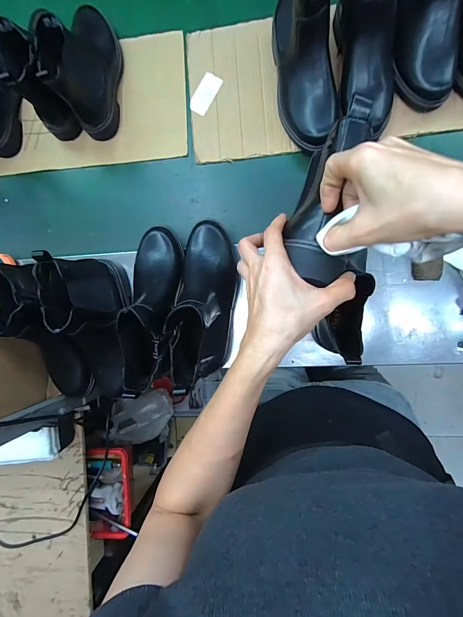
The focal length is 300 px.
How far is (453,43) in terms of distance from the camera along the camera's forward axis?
0.483 metres

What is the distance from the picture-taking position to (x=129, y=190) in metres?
0.605

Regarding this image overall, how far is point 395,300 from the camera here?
0.522 metres

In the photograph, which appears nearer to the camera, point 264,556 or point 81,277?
point 264,556

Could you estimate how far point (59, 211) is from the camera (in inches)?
24.72

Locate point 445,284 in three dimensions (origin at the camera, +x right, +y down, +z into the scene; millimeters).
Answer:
(363, -41, 508)

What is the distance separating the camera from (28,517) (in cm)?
66.8

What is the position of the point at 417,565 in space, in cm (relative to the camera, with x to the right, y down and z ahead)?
(10.3, 14.3, 16.6)

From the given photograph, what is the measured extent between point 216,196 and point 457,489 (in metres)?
0.550

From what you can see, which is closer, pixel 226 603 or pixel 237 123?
pixel 226 603

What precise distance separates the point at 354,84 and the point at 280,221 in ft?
1.243

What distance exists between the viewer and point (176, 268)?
0.522 metres

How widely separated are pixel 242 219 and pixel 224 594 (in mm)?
528

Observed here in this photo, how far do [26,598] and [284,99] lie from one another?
3.918 feet

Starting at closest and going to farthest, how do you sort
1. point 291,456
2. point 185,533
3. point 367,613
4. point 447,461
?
point 367,613, point 185,533, point 291,456, point 447,461

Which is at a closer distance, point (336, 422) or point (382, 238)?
point (382, 238)

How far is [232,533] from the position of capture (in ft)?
0.682

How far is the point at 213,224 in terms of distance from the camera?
52.5cm

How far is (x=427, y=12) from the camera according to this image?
47.9cm

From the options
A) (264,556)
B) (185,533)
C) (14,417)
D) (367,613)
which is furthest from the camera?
(14,417)

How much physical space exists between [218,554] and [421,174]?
27.8 centimetres

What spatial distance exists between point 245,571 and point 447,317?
507 millimetres

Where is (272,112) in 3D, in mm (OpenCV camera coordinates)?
(78, -372, 569)
